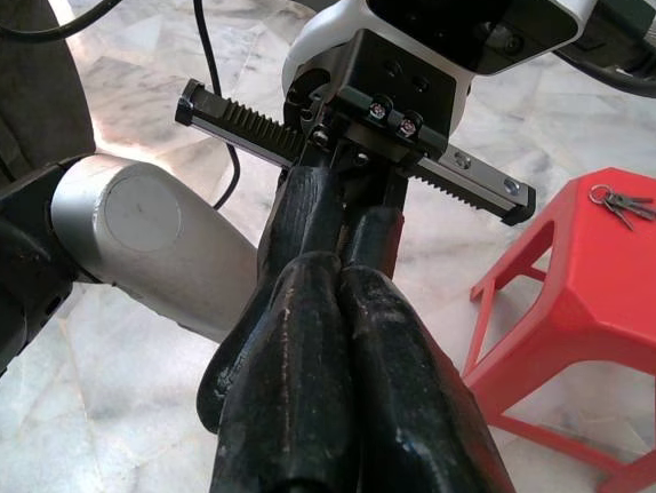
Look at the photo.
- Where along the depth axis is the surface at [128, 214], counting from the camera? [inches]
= 11.2
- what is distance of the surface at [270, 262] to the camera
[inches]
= 4.6
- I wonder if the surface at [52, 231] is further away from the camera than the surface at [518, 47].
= Yes.
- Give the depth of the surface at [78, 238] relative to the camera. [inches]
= 10.9
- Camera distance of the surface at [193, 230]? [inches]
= 12.5
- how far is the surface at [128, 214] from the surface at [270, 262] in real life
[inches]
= 8.0
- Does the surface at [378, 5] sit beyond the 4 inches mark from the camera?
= Yes.
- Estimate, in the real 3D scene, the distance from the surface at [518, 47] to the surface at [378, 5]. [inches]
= 1.6
